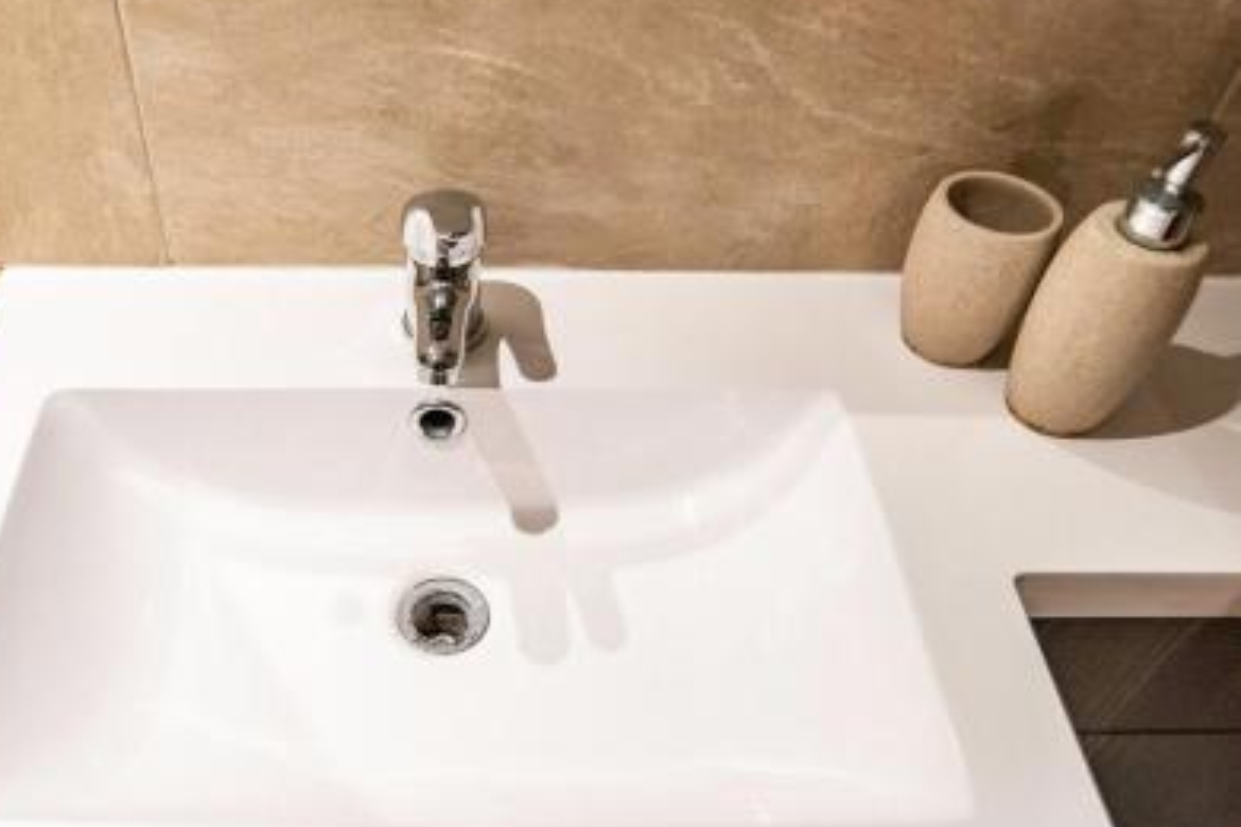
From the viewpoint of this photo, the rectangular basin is 0.855 m away.
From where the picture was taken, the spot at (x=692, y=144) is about 0.885 m away.
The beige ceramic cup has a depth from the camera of 0.843 m.
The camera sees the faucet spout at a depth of 0.825 m.
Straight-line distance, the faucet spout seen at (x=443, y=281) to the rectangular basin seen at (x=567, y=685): 0.228 m.
